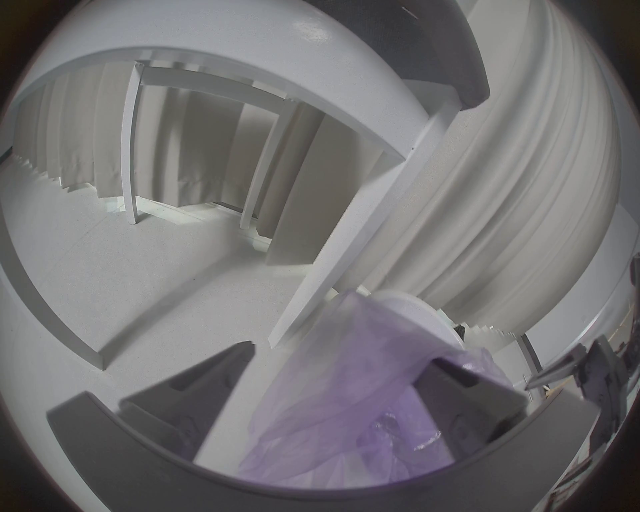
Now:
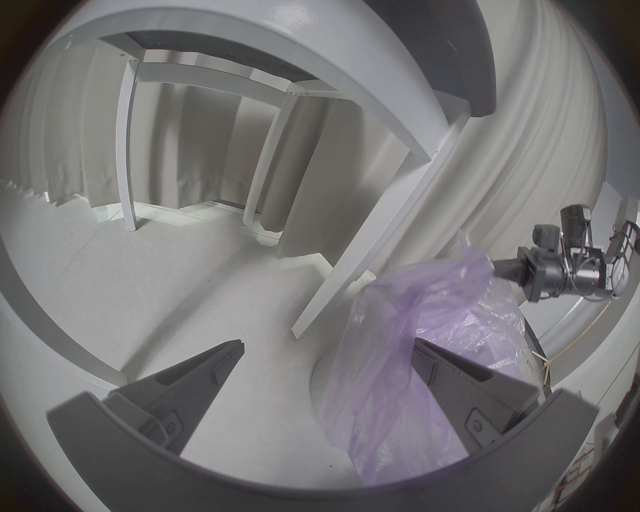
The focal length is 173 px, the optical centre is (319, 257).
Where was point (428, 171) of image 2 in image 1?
[404, 171]
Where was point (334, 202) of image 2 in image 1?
[327, 212]
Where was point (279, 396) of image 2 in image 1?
[243, 405]
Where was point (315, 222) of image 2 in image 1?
[307, 231]
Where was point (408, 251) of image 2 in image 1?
[406, 269]
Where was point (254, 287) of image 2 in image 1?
[238, 292]
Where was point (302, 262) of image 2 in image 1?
[293, 272]
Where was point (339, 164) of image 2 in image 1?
[331, 172]
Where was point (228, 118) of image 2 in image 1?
[230, 123]
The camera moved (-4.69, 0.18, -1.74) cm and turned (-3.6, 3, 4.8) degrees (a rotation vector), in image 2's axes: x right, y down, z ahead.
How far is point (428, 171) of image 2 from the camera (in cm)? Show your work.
Same point in image 1: (404, 171)
Lens distortion: too large to triangulate
Depth: about 13.1 cm
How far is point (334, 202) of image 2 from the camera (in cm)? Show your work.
Same point in image 1: (327, 212)
Lens distortion: small
Without the rotation = (327, 212) rotated by (3.6, -3, -4.8) degrees = (314, 200)
Disparity in x = 314 - 334 = -20 px
Pixels from centre = 314 - 319 = -5 px
Depth = (focal length * move right - pixels from centre * move ahead) / disparity = (173 * (-4.69) - (-5) * (-1.74)) / (-20) = (-811.37 - 8.7) / (-20) = -820.07 / (-20) = 41.0 cm
